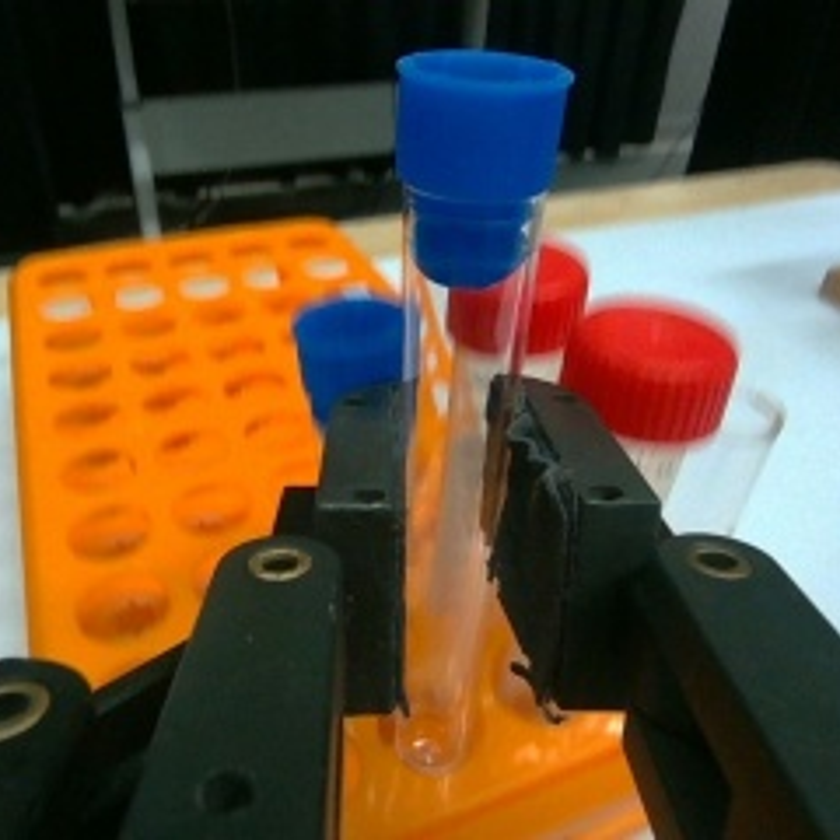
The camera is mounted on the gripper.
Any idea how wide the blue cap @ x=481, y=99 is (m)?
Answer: 0.013
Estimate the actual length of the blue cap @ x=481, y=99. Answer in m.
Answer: 0.020
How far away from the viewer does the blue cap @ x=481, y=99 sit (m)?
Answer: 0.060
